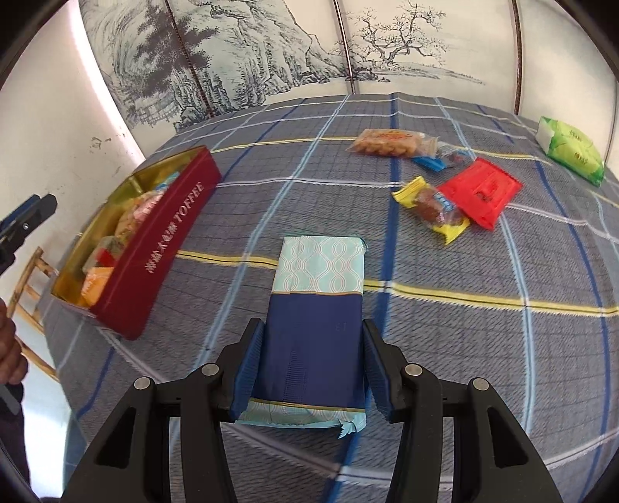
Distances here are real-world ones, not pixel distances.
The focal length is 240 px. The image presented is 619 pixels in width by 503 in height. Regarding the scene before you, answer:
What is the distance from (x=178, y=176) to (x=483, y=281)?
282 millimetres

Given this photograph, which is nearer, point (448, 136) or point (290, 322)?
point (290, 322)

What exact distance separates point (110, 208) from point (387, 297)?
384 mm

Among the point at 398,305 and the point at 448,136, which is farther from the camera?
the point at 448,136

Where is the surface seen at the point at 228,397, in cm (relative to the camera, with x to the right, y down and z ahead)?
(-2.7, 4.5, 6.7)

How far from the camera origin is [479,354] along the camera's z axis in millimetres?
103

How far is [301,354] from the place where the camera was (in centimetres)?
10.5

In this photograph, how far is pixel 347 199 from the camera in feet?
0.671

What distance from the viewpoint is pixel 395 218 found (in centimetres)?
17.8

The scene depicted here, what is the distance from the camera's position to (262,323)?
0.374 feet

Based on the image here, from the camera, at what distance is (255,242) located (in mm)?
193

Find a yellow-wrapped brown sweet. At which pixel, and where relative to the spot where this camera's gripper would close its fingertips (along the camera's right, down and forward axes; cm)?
(433, 208), offset (8.8, -7.5, 2.3)

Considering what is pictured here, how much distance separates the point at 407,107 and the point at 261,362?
1.477ft

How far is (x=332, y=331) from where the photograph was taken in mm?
111

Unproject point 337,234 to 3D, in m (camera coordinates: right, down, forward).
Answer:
(0.021, -0.021, 0.180)

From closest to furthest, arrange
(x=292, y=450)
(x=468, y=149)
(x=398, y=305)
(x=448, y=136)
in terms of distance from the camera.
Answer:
(x=292, y=450), (x=398, y=305), (x=468, y=149), (x=448, y=136)

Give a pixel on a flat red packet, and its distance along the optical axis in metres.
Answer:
[480, 191], 0.161 metres

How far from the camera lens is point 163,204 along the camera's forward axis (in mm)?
187

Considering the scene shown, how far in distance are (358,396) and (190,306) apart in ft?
0.454

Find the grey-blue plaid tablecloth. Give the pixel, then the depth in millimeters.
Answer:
[484, 348], 104 millimeters

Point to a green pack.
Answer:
[573,150]
